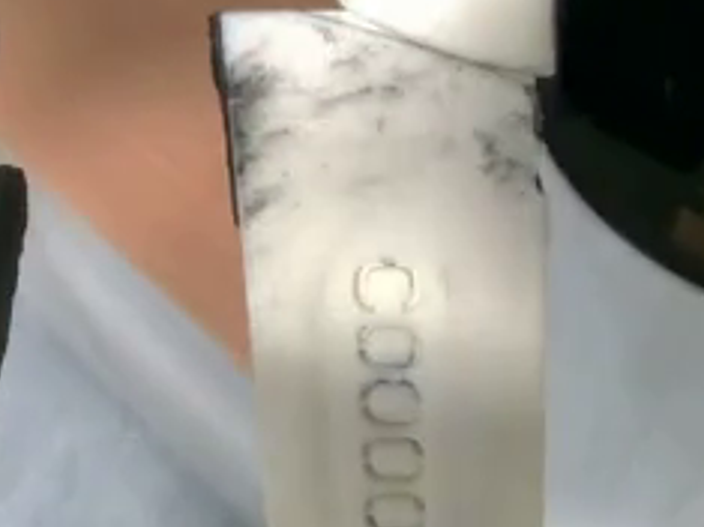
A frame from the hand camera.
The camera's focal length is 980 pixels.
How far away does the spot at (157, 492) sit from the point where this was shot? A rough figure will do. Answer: Roughly 1270 mm.
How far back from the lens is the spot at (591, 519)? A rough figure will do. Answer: Roughly 317 mm.
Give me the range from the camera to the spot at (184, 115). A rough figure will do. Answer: Roughly 506 mm.
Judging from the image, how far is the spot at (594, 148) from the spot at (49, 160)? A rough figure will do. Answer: Roughly 346 mm.
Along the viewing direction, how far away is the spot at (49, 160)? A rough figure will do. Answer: Roughly 500 mm.
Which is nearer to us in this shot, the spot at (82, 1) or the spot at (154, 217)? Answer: The spot at (154, 217).
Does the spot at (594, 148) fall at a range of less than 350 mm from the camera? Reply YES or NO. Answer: YES.
